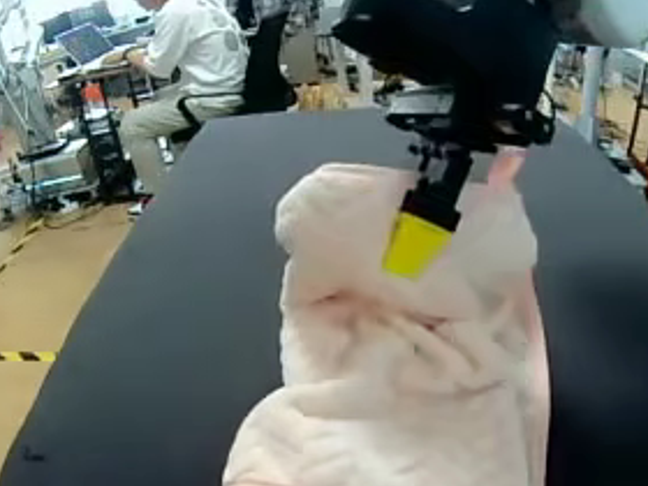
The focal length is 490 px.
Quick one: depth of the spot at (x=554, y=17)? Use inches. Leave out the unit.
9.7
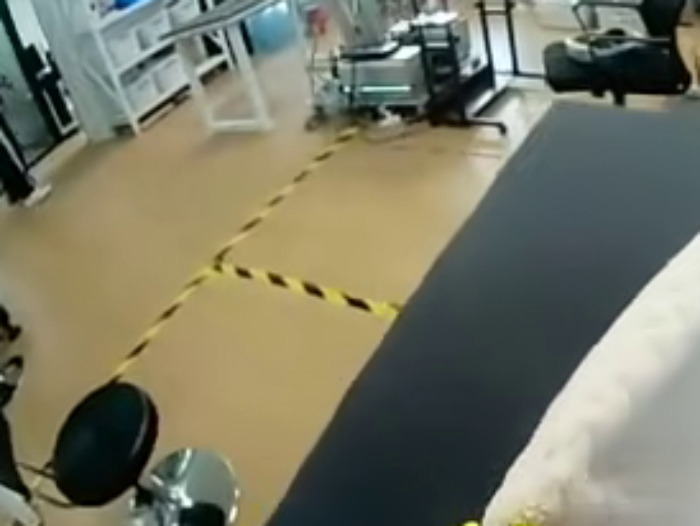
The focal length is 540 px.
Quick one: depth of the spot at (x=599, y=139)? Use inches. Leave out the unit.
26.3
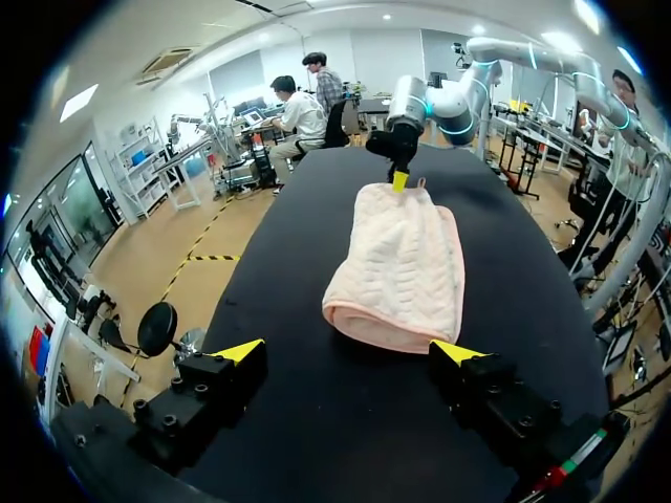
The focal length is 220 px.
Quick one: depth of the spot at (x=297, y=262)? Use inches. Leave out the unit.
15.8
